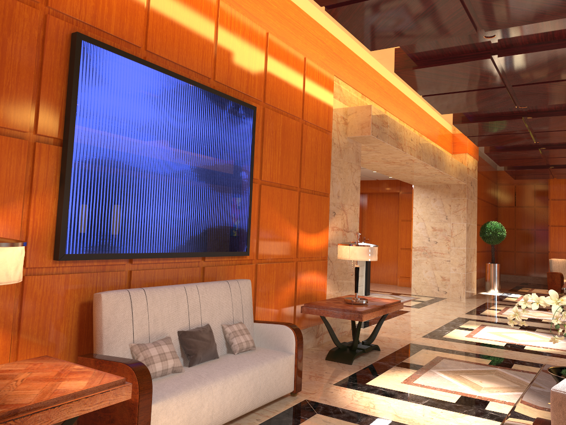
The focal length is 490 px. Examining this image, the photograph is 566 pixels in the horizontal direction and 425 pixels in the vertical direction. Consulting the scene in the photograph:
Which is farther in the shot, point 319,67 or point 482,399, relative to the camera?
point 319,67

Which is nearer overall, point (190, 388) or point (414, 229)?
point (190, 388)

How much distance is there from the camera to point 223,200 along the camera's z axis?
4.37 meters

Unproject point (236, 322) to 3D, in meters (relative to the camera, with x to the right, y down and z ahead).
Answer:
(-0.39, 1.08, 4.08)

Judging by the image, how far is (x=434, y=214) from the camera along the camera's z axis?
12.2 meters

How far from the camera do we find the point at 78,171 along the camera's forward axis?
10.3ft

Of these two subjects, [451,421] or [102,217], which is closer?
[102,217]

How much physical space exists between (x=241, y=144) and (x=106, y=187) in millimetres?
1575

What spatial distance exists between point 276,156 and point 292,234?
913 millimetres

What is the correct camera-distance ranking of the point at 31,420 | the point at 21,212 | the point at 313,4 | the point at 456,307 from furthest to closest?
1. the point at 456,307
2. the point at 313,4
3. the point at 21,212
4. the point at 31,420

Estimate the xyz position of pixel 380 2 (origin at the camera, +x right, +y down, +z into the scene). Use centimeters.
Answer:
(80, -156, 403)

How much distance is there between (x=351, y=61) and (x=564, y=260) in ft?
36.1

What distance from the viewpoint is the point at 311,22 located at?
5.96 metres

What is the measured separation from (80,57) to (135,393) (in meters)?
2.09

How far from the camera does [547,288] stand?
50.3 feet

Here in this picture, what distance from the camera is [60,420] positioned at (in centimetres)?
212

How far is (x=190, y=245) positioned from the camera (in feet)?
13.1

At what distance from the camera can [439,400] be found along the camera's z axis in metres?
4.17

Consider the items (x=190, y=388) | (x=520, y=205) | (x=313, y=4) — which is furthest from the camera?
(x=520, y=205)

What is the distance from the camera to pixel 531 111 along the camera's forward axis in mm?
7492

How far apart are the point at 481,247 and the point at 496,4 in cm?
1241

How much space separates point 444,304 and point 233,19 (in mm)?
8149

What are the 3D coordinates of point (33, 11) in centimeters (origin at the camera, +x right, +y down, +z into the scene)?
(-150, -109, 294)
